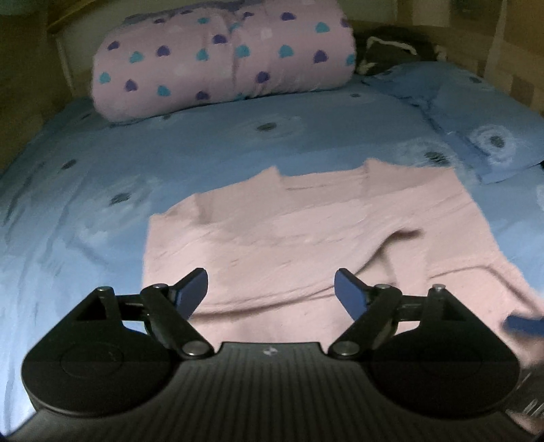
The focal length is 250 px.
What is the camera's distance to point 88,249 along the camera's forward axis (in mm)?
316

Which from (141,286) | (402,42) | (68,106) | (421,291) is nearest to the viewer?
(421,291)

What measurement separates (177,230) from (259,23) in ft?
2.130

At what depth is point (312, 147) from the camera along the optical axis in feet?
1.567

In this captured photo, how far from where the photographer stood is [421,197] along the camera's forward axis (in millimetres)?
322

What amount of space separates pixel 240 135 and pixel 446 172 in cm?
42.9

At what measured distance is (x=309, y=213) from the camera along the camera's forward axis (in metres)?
0.325

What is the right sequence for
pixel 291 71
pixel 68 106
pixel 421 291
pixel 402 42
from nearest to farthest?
pixel 421 291 < pixel 291 71 < pixel 402 42 < pixel 68 106

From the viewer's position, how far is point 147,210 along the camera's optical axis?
36.9 cm

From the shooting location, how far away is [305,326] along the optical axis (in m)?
0.219

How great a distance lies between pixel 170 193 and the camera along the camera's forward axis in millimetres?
398

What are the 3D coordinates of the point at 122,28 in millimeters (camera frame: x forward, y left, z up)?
(570, 506, 627)

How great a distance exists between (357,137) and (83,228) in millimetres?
558

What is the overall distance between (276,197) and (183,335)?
29.6 cm

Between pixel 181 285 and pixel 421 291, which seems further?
pixel 421 291

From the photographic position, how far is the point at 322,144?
0.489 meters

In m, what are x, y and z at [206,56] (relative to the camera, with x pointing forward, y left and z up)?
(0.607, 0.188, 0.451)

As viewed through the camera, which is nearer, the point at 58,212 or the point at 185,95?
the point at 58,212

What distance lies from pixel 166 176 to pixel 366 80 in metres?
0.816

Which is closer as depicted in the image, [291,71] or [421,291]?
[421,291]

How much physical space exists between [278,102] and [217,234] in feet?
1.848

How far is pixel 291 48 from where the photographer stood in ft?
2.023

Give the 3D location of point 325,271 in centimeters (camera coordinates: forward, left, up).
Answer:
(24.3, -5.2, -5.6)
